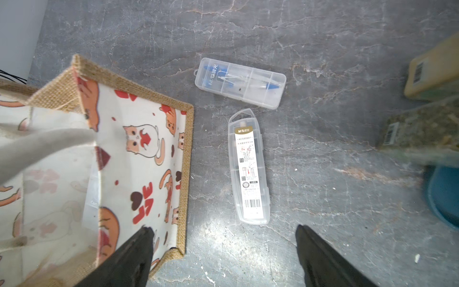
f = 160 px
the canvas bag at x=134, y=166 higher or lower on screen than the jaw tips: higher
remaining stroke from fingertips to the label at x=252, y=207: 88 mm
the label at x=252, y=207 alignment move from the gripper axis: 34 mm to the right; 73 mm down
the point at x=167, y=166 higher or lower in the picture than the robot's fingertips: higher
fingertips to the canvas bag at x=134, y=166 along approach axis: 67 mm
